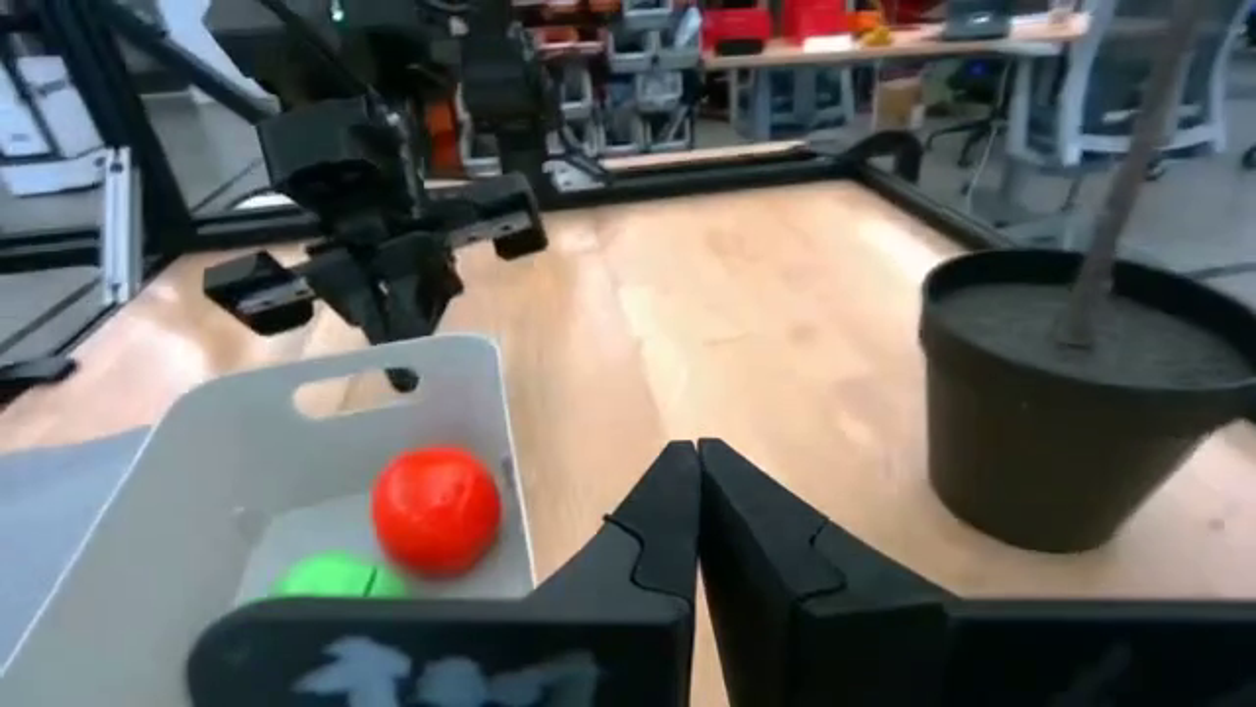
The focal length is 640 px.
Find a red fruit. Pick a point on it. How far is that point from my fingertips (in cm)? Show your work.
Where the fingertips would meet: at (691, 465), depth ≈ 10.9 cm
Red fruit: at (434, 497), depth ≈ 25.1 cm
Forward = object depth - fingertip depth = 25.1 - 10.9 = 14.2 cm
Right of the fingertips ≈ -8.8 cm
Down from the fingertips ≈ 3.7 cm
Distance = √(forward² + right² + down²) = √(14.2² + (-8.8)² + 3.7²) = 17.1 cm
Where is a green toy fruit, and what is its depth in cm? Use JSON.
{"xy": [328, 576], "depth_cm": 21.5}
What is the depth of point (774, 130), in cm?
269.9
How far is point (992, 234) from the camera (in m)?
0.508
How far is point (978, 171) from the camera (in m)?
2.670
